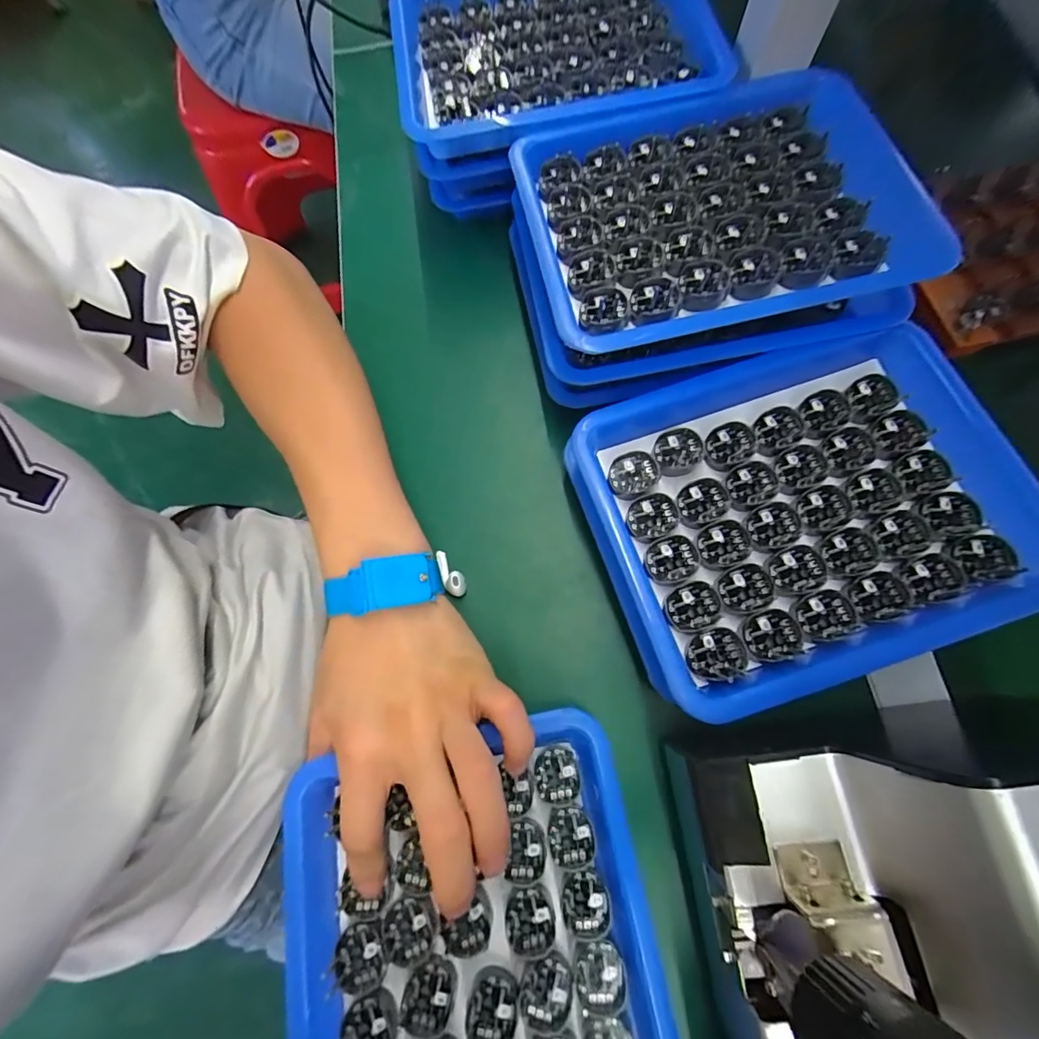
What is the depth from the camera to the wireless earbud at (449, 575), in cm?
30.0
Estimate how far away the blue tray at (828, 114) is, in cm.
28.2
